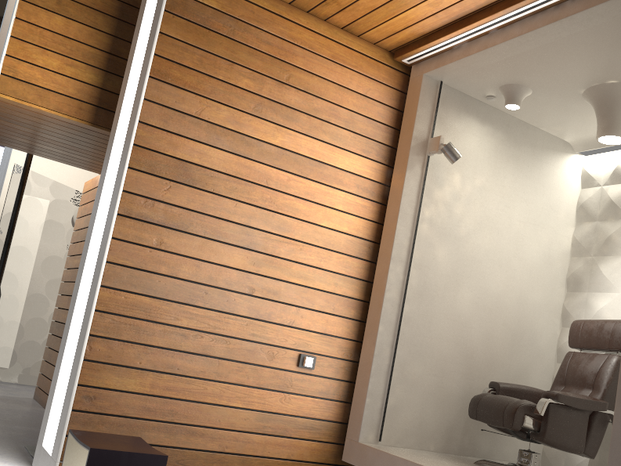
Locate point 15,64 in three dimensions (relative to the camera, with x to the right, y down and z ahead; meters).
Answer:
(-1.98, -1.13, 4.68)

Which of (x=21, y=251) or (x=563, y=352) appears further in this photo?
(x=21, y=251)

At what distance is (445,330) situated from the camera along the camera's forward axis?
15.4ft

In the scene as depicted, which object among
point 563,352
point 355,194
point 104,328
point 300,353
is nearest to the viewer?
point 104,328

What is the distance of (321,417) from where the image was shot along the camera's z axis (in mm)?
4364

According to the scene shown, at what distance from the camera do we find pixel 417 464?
3790 mm

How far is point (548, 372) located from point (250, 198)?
2664 mm

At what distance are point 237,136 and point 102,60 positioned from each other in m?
1.47

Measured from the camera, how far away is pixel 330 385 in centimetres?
441

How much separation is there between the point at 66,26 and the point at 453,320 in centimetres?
337

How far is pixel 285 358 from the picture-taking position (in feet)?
14.0

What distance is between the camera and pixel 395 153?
15.7ft

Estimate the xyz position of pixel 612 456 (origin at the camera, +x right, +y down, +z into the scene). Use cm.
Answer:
(124, 92, 284)

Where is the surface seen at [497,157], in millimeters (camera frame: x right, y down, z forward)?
(1342, -543, 5026)

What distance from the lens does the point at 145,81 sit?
391 cm

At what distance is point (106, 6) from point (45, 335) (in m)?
4.27

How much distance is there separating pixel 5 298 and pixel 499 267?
513 centimetres

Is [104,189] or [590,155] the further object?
[590,155]

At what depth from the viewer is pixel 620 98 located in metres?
4.36

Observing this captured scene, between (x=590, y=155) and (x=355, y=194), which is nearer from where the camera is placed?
(x=355, y=194)

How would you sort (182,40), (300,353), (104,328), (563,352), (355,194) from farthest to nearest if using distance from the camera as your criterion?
(563,352), (355,194), (300,353), (182,40), (104,328)

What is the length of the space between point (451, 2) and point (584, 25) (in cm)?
75

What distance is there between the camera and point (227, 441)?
403 centimetres
